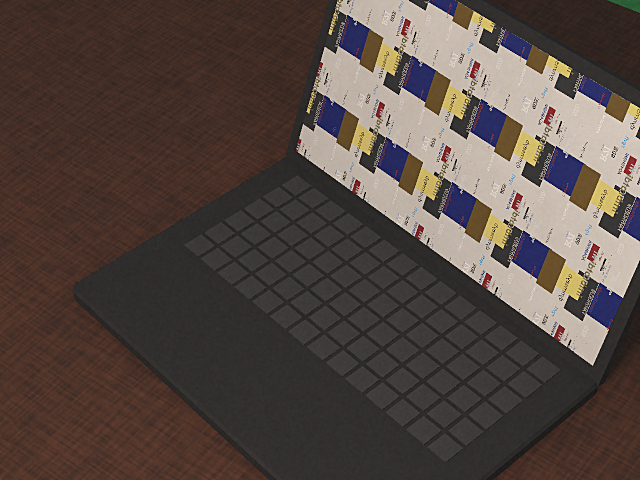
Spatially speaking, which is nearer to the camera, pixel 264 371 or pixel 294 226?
pixel 264 371

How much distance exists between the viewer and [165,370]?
0.92 m

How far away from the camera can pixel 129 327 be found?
3.105 ft

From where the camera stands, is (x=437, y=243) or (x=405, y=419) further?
(x=437, y=243)

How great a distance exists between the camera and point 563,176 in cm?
89.5

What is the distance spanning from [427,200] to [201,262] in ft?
0.55

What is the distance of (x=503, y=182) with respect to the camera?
3.052ft

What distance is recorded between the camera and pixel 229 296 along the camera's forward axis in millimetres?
967

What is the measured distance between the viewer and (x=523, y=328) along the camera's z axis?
945 millimetres

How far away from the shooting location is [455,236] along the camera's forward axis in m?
0.97

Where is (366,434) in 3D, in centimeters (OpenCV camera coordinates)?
(3.0, 12.5, 88.1)

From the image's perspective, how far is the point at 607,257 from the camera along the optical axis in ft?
2.90

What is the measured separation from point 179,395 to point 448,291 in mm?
203

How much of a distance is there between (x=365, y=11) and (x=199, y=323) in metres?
0.25

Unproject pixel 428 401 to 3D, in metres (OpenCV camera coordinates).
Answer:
(0.071, 0.106, 0.899)

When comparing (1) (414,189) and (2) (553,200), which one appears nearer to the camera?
(2) (553,200)

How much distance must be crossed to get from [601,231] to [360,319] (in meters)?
0.18

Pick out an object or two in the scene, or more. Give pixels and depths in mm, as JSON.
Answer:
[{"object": "laptop", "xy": [404, 255], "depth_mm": 994}]
